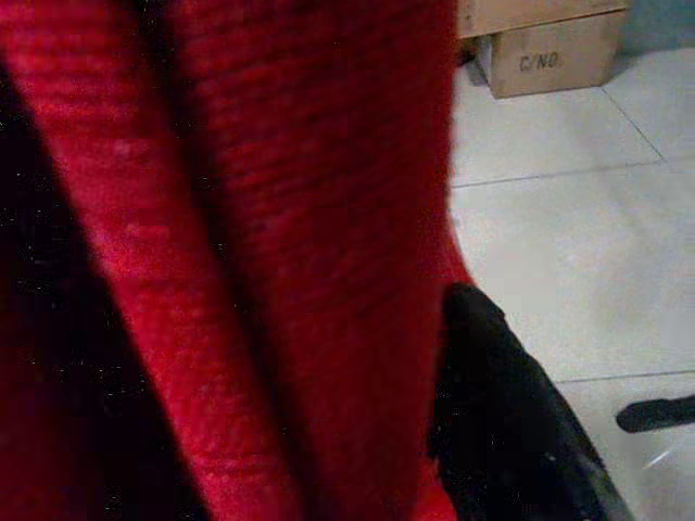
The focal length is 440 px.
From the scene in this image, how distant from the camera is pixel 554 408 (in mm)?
62

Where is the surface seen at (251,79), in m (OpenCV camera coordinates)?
(-0.014, -0.025, 0.062)

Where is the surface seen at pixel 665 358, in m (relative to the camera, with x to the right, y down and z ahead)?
(0.510, 0.169, 0.705)

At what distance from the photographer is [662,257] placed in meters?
0.81

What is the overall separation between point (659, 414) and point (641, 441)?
5.4 centimetres

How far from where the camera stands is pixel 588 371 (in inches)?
27.85

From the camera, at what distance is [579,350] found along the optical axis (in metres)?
0.73

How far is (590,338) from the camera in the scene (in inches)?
29.05

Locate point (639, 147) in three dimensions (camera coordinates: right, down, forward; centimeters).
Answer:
(63.6, -23.6, 95.8)

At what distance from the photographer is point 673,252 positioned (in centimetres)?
80.8

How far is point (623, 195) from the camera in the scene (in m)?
0.89

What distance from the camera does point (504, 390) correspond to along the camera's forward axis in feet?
0.21

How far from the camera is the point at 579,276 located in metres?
0.81
